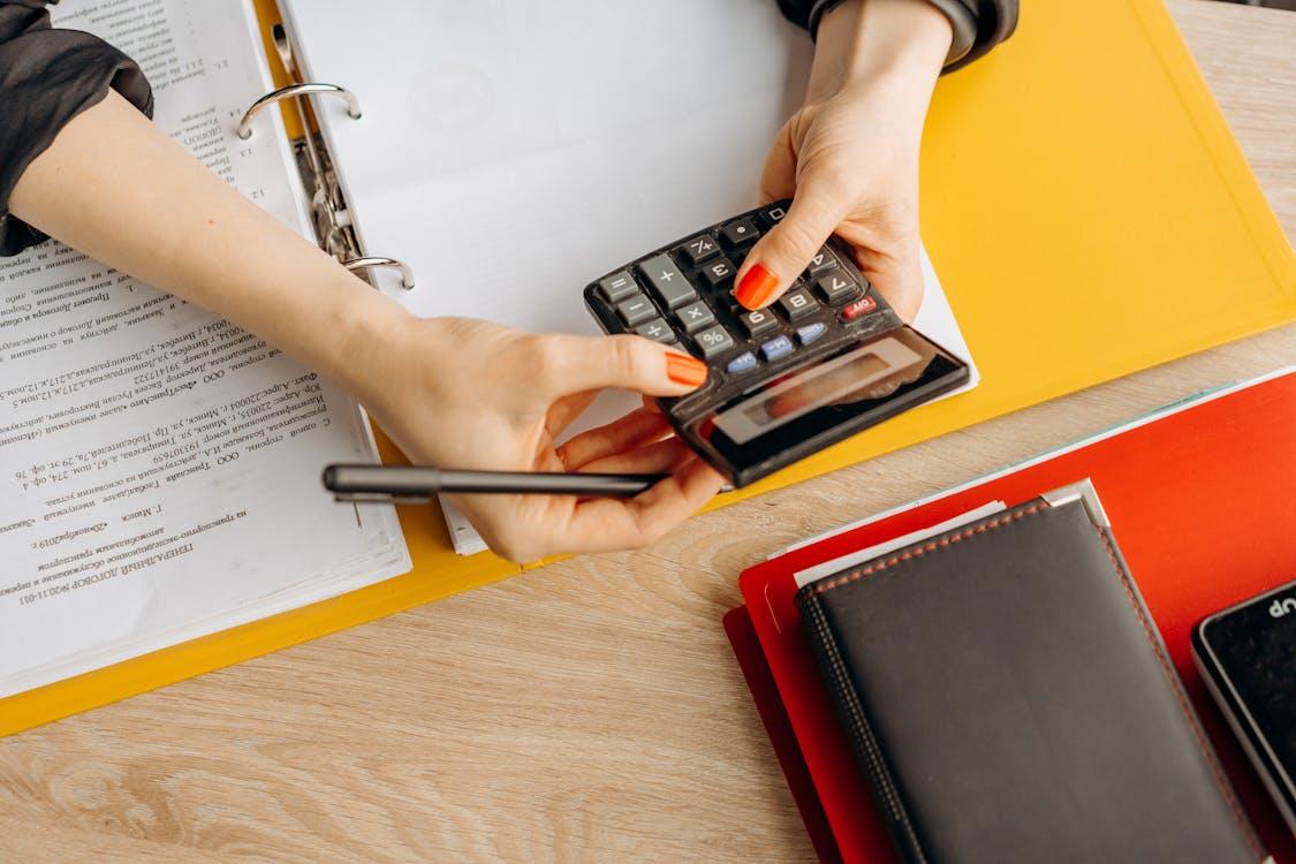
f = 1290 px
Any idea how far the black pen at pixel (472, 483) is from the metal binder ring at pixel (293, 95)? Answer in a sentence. The 3D distance between the black pen at pixel (472, 483) and the metal binder ring at pixel (293, 95) comes to 27.0 centimetres.
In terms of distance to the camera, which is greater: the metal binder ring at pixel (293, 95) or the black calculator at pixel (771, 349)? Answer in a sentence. In this photo, of the metal binder ring at pixel (293, 95) and the black calculator at pixel (771, 349), the more distant one is the metal binder ring.
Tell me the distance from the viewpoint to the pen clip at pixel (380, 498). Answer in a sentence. The pen clip at pixel (380, 498) sits 48.3 centimetres from the camera.
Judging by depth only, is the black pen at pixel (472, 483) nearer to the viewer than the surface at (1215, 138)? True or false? True
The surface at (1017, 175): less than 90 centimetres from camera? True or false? True
